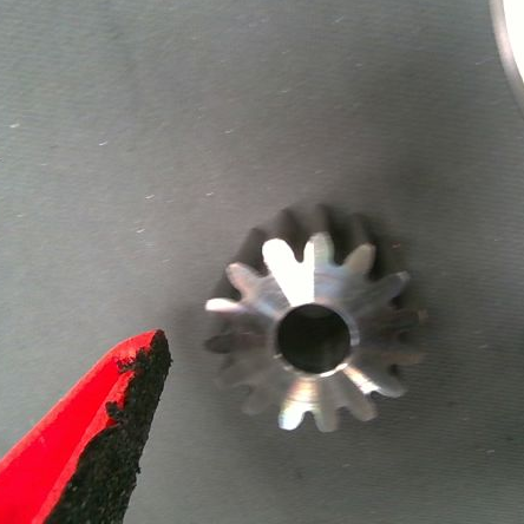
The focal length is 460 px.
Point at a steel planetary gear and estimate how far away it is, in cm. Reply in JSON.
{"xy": [335, 352], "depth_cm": 9.3}
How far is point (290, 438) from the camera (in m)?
0.120
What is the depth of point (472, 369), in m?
0.113
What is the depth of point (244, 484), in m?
0.124
